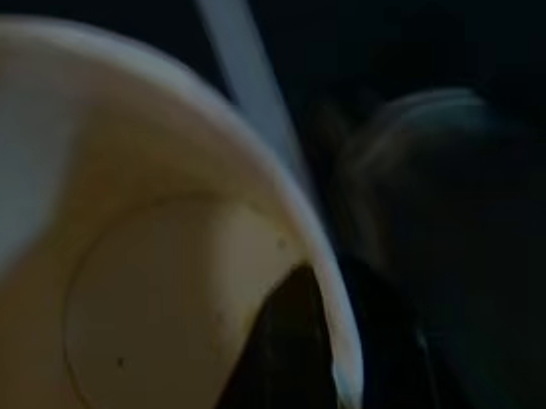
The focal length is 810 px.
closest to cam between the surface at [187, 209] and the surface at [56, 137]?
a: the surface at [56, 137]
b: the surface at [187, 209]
a
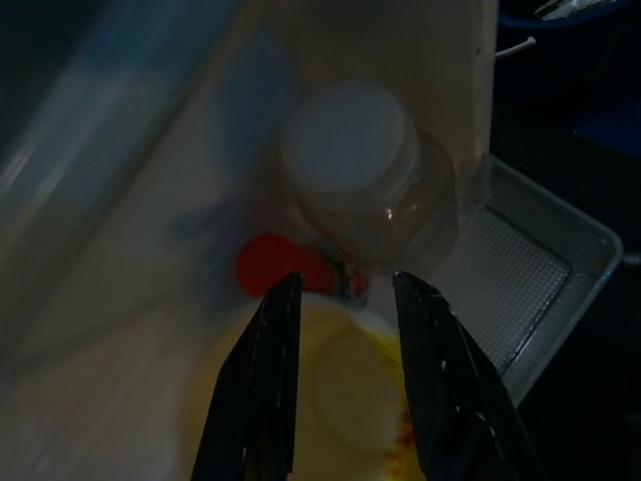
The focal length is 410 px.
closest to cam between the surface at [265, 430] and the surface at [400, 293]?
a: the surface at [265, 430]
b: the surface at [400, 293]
a
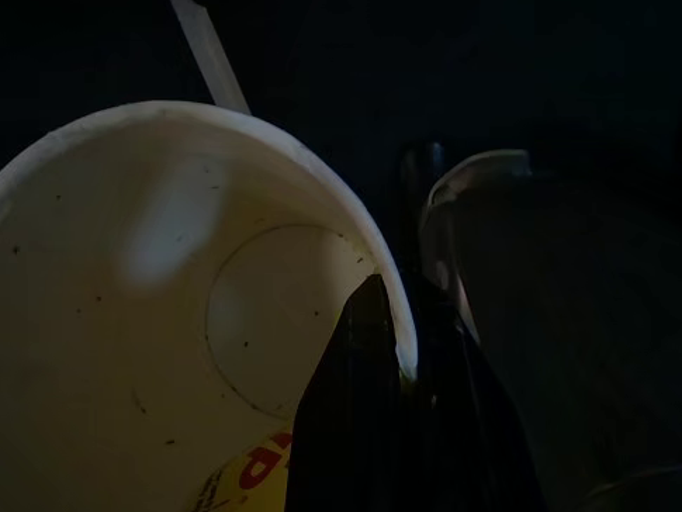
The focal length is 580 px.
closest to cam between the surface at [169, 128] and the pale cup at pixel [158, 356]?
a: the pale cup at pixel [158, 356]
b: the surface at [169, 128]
b
